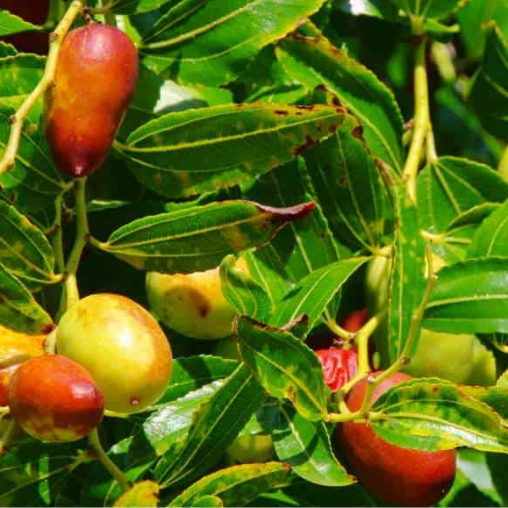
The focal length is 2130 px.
[request] Distance from camera to the ripening fruit at 89,96: does it exceed 200 mm? Answer yes or no.
[reply] Yes.
[request] Distance from camera to the dark green leaf at 198,235: does it exceed 1100 mm? Answer yes or no.
[reply] No.
[request] Distance from camera to the green leaf at 223,145: does it exceed 1000 mm? Answer yes or no.
[reply] No.
[request] Distance from camera to the fruit stem at 11,140: does it exceed 950 mm? Answer yes or no.
[reply] No.
[request] Distance from camera to the green stem at 418,118: does it exceed 410 mm? Answer yes or no.
[reply] Yes.
[request] Distance from camera to the spot at pixel 52,216: does it exceed 300 mm? Answer yes or no.
[reply] Yes.
